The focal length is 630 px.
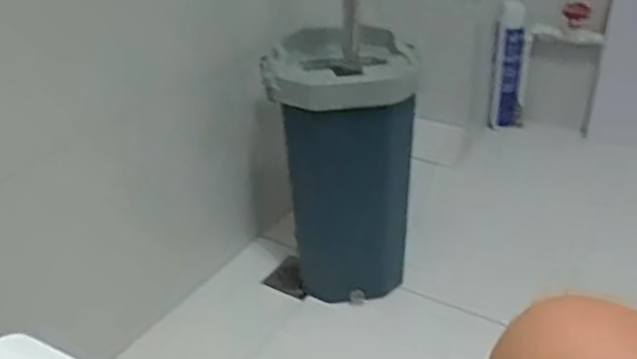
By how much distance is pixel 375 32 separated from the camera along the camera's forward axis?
1.204m

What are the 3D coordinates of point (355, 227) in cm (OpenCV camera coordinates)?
(7.1, 9.2, 118.9)

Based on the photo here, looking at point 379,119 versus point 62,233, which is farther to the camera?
point 62,233

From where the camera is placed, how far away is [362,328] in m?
1.197

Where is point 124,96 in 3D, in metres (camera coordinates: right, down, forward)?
(-0.374, -0.161, 1.209)

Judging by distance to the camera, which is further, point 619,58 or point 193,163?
point 193,163

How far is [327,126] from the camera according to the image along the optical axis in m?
1.037

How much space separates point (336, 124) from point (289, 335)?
1.446 feet

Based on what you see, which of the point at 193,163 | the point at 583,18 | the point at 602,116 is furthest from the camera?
the point at 583,18

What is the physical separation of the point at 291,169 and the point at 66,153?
507 millimetres

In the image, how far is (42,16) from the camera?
118.1 centimetres

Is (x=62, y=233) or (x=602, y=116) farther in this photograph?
(x=62, y=233)

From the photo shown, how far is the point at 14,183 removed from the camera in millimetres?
1307

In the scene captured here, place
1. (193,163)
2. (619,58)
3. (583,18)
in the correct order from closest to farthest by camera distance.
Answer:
1. (619,58)
2. (193,163)
3. (583,18)

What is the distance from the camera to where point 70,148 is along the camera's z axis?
1.290 metres

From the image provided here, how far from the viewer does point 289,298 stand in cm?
124.2

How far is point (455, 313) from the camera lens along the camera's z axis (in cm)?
116.8

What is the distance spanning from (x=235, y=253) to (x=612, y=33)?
0.858 m

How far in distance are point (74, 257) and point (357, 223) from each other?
637mm

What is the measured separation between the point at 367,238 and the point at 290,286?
0.648ft

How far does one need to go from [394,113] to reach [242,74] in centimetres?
38.8

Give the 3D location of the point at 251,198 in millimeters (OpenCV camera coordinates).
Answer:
(-139, 40, 1296)

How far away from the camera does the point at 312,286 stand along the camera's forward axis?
4.151 ft
